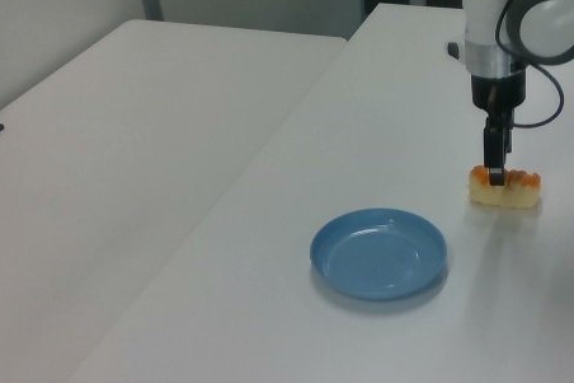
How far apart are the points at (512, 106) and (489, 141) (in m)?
0.059
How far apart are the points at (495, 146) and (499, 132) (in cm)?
2.2
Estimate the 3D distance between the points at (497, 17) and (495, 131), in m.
0.157
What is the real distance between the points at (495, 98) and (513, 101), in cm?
2.6
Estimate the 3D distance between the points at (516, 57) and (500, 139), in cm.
11.2
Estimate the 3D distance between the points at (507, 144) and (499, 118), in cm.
4.1
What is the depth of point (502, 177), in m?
1.127
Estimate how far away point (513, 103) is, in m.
1.076
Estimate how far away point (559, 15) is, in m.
0.880
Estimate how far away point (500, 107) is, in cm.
107.7
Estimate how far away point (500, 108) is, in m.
1.078
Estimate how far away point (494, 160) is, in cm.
109.2
